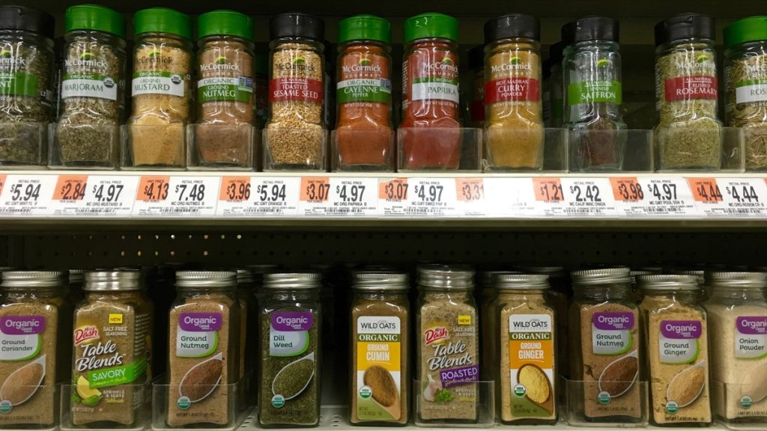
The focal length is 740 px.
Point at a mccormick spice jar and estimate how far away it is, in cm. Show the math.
Position in the image: (514, 93)
Edges: (512, 16), (514, 168)
Apparent span = √((514 − 512)² + (168 − 16)²) = 152 px
Physical span ≈ 10.8 cm
Depth = focal length × physical span ÷ apparent span = 740 × 10.8 ÷ 152 = 52.6 cm
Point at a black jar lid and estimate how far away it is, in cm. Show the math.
Position in the image: (684, 28)
Edges: (655, 32), (713, 24)
Apparent span = √((713 − 655)² + (32 − 24)²) = 59 px
Physical span ≈ 4.2 cm
Depth = focal length × physical span ÷ apparent span = 740 × 4.2 ÷ 59 = 52.7 cm
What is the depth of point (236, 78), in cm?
52.4
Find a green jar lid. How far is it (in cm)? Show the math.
Position in the image: (162, 22)
Edges: (133, 19), (191, 25)
Apparent span = √((191 − 133)² + (25 − 19)²) = 58 px
Physical span ≈ 4.1 cm
Depth = focal length × physical span ÷ apparent span = 740 × 4.1 ÷ 58 = 52.3 cm
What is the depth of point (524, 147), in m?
0.507
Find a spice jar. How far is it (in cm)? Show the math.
Position in the image: (91, 89)
Edges: (85, 167), (98, 6)
Apparent span = √((98 − 85)² + (167 − 6)²) = 162 px
Physical span ≈ 11.3 cm
Depth = focal length × physical span ÷ apparent span = 740 × 11.3 ÷ 162 = 51.6 cm
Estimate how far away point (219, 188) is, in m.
0.489
